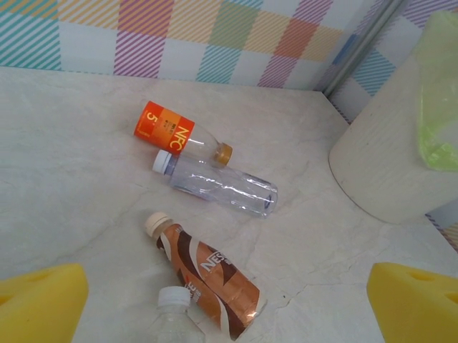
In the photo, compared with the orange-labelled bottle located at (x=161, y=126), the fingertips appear lower.
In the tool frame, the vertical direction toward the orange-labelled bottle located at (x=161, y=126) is down.
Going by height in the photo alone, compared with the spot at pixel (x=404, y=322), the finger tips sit higher.
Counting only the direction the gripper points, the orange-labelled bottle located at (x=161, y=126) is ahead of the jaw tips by 32 cm.
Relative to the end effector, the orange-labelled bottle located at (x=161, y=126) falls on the left.
